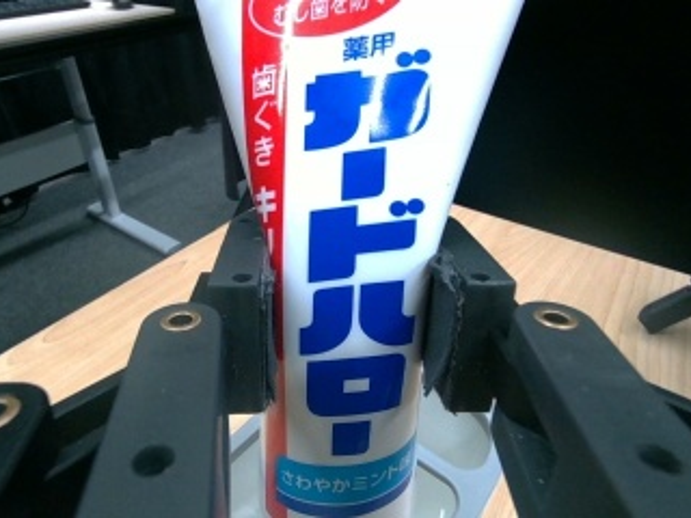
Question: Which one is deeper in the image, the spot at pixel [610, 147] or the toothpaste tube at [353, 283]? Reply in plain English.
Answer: The spot at pixel [610, 147] lies farther out.

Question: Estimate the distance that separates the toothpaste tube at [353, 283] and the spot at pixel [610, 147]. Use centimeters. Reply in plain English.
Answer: Looks like 63.9 cm.

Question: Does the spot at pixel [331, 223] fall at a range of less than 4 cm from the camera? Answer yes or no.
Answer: no

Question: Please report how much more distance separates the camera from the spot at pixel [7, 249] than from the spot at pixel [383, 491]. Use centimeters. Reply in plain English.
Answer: Around 156.9 cm deeper.

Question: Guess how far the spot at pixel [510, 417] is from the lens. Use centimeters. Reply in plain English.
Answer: About 8.0 cm.

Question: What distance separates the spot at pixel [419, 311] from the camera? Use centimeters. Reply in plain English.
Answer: I'd say 9.4 cm.

